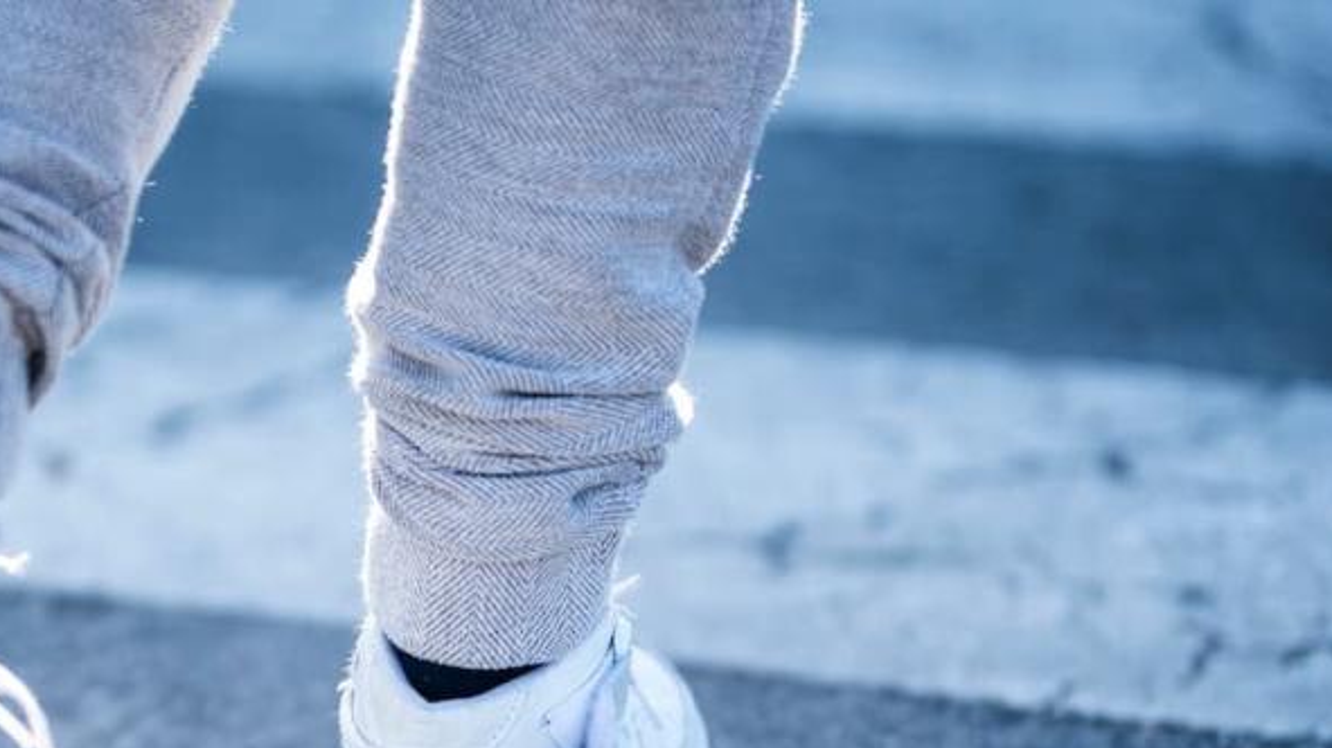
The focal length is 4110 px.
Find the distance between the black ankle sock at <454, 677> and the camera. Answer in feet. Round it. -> 6ft.
